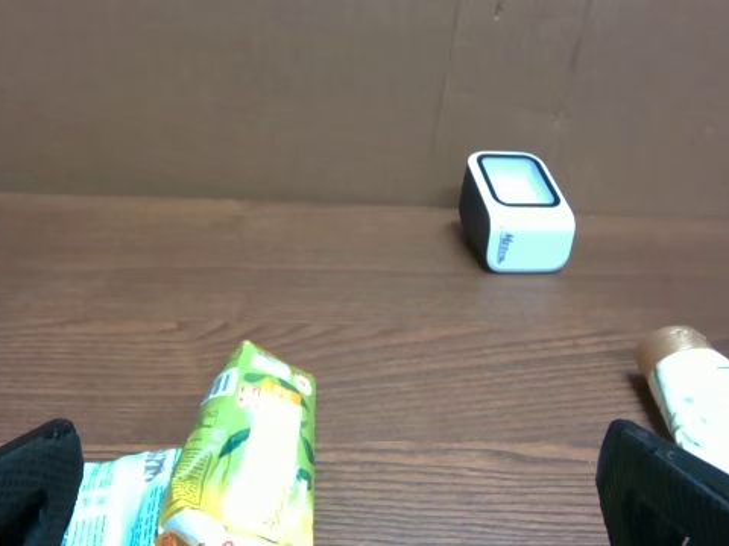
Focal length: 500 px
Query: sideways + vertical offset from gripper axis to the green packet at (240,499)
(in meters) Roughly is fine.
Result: The gripper should go 0.04 meters left and 0.12 meters down.
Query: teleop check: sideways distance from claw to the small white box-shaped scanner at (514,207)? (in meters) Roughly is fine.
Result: About 0.18 meters right, I think.
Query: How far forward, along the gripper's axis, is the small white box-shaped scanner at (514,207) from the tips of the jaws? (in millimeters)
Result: Roughly 393 millimeters.
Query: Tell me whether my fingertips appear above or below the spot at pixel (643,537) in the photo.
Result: The fingertips appear above the spot at pixel (643,537) in the photo.
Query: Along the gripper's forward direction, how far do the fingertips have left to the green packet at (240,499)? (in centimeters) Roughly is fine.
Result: It's 8 centimeters.
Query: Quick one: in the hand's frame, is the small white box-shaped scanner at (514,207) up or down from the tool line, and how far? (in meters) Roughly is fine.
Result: It's 0.08 meters down in the gripper's frame.
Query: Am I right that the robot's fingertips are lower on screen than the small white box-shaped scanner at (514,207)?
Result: Yes.
